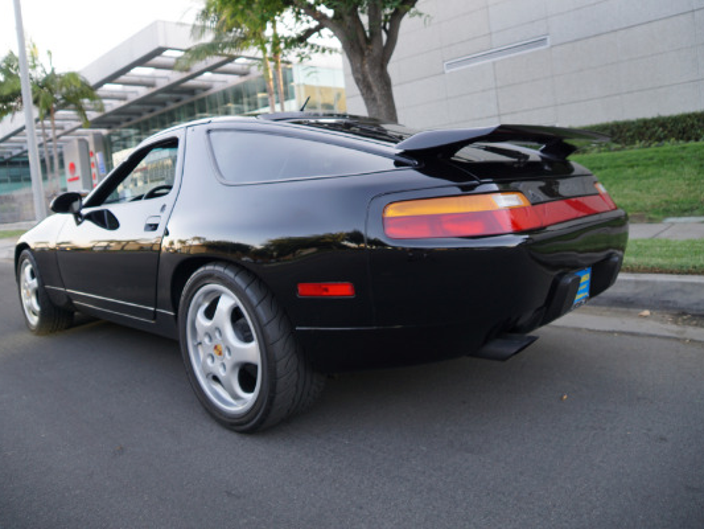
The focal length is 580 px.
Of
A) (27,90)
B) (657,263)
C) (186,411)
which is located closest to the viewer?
(186,411)

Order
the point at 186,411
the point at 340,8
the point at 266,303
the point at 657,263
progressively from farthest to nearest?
1. the point at 340,8
2. the point at 657,263
3. the point at 186,411
4. the point at 266,303

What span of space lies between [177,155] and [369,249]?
1.57 metres

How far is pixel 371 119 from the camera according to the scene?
3.51 meters

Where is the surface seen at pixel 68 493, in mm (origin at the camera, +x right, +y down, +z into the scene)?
(-1095, 884, 2222)

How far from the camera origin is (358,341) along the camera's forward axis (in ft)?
7.57

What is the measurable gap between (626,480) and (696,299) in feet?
7.99

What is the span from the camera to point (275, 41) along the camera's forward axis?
28.7ft

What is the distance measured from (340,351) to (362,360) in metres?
0.10

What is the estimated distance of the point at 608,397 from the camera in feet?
9.17

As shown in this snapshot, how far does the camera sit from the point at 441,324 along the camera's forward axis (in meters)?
2.22

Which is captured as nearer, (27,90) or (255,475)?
(255,475)

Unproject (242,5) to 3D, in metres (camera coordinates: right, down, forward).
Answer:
(-1.53, -3.59, 8.08)

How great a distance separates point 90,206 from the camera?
153 inches

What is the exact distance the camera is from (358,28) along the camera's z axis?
8.29 m

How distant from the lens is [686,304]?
13.2ft

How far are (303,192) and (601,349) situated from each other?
2.13 m

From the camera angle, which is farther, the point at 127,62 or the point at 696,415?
the point at 127,62

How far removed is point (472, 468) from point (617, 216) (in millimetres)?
1491

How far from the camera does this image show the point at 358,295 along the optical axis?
2.24 m

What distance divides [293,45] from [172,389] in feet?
23.3

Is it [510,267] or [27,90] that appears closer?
[510,267]

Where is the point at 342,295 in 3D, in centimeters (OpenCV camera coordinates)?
(-4, 12, 227)
